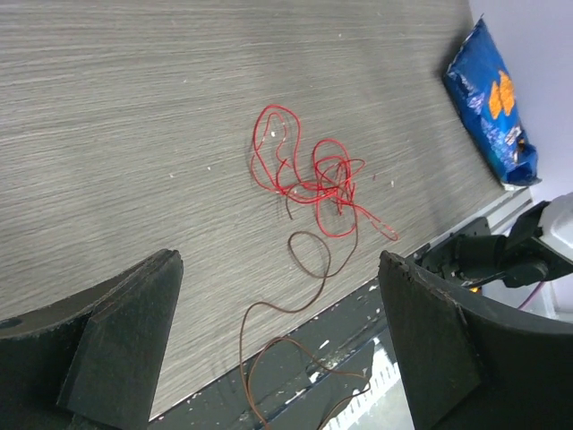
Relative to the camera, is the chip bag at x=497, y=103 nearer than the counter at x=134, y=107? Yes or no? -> no
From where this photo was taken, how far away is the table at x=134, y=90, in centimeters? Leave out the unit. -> 27.9
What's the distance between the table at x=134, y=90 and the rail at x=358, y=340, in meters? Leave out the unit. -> 0.334
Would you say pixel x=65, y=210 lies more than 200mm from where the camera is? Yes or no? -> yes
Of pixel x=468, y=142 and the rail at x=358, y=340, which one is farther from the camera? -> pixel x=468, y=142
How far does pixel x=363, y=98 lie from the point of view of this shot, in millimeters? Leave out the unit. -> 437
